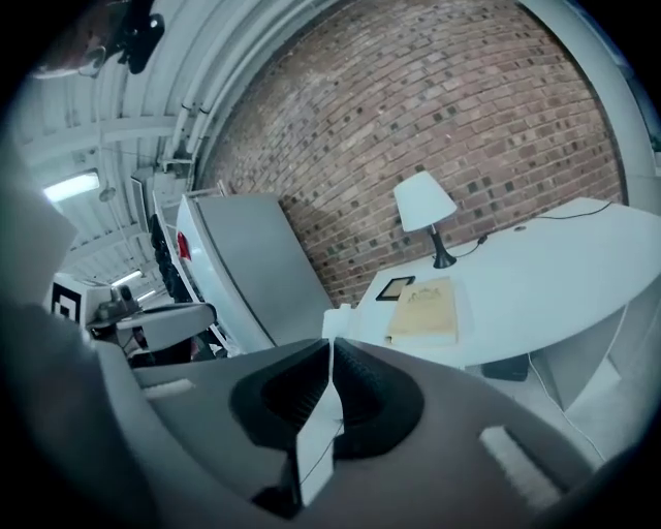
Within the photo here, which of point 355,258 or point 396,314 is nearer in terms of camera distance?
point 396,314

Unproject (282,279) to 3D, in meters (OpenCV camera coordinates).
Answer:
(-0.266, 0.088, 0.816)

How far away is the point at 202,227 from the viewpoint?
548mm

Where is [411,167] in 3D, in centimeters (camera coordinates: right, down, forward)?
(36.4, -43.6, 60.6)

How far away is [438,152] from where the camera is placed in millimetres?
523

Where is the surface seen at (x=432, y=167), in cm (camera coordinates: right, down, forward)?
(44.6, -42.5, 56.4)

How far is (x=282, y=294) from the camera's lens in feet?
2.573

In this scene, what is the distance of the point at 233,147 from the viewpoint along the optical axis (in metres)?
1.052

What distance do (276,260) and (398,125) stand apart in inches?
35.77

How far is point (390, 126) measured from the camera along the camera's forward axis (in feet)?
1.853

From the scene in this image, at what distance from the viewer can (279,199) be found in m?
1.035

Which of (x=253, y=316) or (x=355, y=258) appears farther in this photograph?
(x=355, y=258)

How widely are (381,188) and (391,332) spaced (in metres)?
0.657

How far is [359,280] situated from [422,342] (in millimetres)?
693

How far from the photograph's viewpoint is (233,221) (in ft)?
2.236

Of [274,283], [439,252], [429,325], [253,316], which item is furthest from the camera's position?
[274,283]

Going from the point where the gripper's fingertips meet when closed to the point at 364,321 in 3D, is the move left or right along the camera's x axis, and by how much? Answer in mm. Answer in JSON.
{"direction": "right", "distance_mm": 113}

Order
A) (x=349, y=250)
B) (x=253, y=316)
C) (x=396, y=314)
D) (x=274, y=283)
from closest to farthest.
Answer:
(x=396, y=314) < (x=253, y=316) < (x=274, y=283) < (x=349, y=250)

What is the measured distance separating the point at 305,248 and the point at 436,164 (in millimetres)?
907

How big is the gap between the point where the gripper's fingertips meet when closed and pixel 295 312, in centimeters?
76.1

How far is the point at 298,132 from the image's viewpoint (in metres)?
0.771

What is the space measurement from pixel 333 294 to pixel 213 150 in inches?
75.33

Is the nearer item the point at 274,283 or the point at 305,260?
the point at 274,283

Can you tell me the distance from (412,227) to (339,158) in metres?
0.547

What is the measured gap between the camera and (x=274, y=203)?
934 mm

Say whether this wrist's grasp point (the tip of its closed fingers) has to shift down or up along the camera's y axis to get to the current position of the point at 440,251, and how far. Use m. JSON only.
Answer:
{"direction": "up", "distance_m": 0.099}

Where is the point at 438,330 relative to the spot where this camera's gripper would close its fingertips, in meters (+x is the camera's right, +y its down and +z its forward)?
(0.216, 0.078, 0.152)
